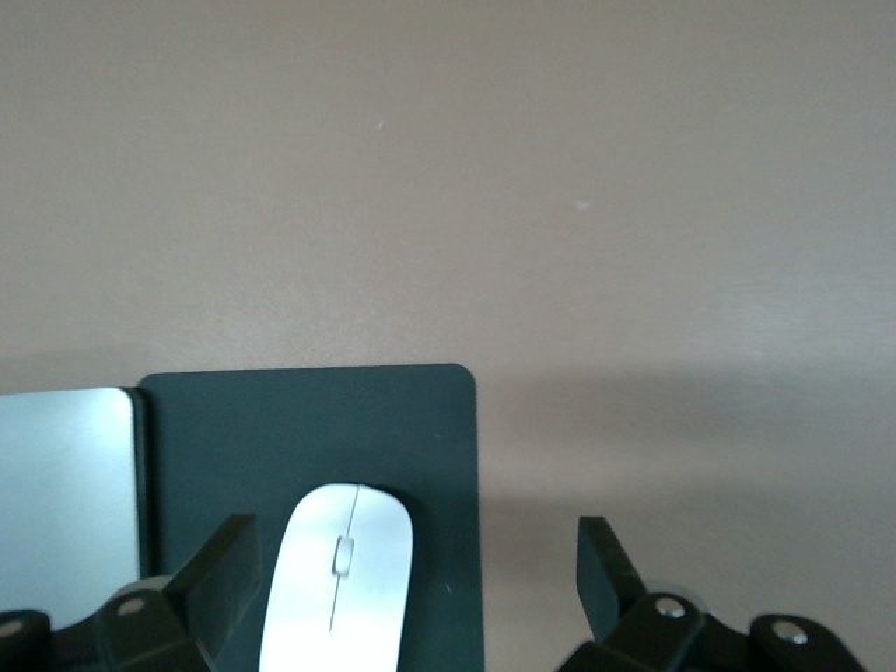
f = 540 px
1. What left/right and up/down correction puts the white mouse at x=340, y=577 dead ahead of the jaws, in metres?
0.037 left, 0.043 down
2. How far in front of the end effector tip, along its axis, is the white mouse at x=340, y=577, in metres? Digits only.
0.061
